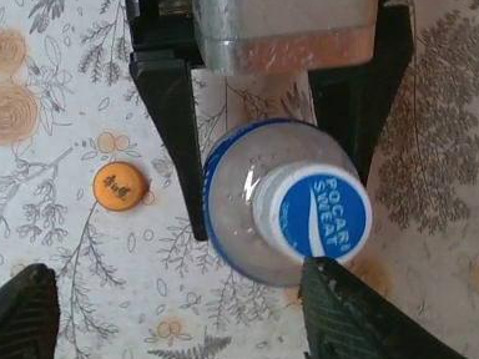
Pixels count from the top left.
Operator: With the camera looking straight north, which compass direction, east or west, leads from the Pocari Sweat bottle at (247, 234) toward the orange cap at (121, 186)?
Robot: west
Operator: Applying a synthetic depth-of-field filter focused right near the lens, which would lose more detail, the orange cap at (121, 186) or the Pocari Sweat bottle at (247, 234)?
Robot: the orange cap
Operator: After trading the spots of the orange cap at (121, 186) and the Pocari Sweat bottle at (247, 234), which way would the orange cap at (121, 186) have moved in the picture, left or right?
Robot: right
